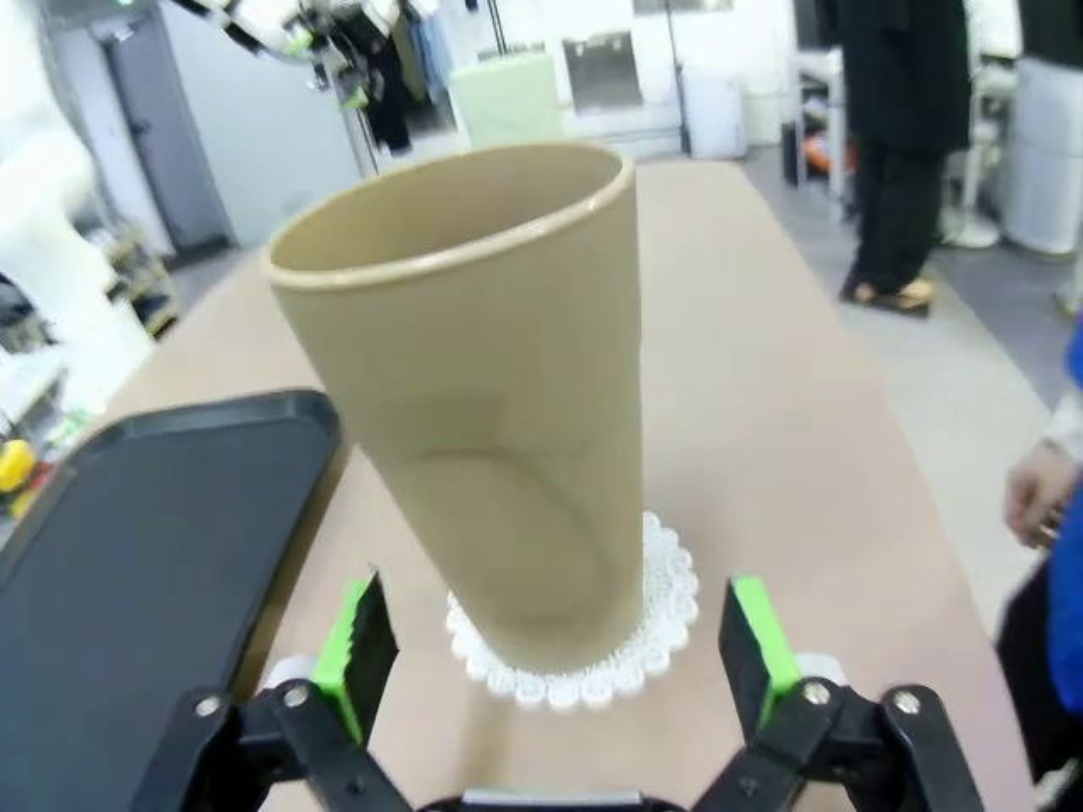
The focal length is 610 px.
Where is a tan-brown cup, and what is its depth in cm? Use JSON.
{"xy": [457, 295], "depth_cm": 9.9}
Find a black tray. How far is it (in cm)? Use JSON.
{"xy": [141, 565], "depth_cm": 27.3}
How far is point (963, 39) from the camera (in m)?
1.21
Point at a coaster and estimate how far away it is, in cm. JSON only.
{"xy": [670, 584], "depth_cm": 22.1}
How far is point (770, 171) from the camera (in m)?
3.16
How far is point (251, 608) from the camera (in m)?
0.23
